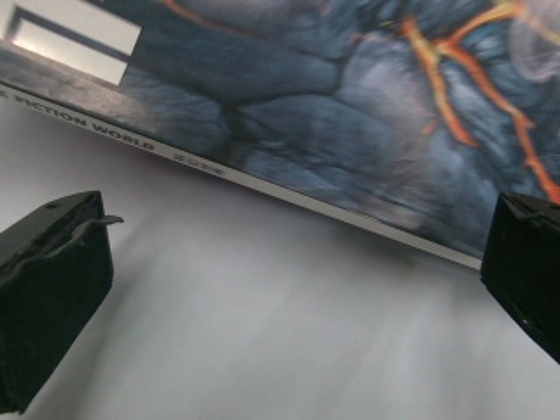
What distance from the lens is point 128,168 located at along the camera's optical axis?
113mm

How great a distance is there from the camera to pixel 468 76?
95 mm

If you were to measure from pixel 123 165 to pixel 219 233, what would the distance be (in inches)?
1.42

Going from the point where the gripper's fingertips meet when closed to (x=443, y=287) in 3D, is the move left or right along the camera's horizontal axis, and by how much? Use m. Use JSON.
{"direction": "right", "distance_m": 0.043}

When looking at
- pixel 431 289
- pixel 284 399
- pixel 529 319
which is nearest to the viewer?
pixel 529 319

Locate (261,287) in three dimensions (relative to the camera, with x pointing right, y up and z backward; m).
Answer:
(-0.005, -0.022, -0.106)

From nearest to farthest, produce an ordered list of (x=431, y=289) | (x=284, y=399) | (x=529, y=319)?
(x=529, y=319)
(x=284, y=399)
(x=431, y=289)

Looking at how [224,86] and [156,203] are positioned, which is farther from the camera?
[156,203]

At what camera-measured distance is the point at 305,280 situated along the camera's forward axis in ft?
0.359

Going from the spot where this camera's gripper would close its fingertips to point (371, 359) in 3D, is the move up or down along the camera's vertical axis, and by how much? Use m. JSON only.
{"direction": "down", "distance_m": 0.034}

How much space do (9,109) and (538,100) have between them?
150 mm

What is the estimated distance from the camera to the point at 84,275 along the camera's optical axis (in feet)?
0.239

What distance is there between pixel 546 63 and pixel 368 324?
0.277 ft

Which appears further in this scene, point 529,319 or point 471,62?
point 471,62

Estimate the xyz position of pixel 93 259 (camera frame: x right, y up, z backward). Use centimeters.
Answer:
(-3.7, -1.0, -7.5)

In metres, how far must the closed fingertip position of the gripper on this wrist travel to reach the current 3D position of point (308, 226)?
0.005

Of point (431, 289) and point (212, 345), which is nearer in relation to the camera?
point (212, 345)

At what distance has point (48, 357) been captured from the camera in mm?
64

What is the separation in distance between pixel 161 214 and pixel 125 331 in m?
0.033

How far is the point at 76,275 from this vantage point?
0.070 m

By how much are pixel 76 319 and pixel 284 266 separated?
56mm

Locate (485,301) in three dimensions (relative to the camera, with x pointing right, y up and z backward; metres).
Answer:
(0.064, -0.029, -0.119)

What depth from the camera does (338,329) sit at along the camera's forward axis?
0.105 metres

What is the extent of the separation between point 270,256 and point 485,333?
0.226 ft

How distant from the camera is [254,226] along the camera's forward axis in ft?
0.372

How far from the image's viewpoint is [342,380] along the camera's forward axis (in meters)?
0.100

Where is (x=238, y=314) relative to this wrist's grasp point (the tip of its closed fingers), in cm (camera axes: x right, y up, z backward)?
(-1.9, -2.1, 1.2)
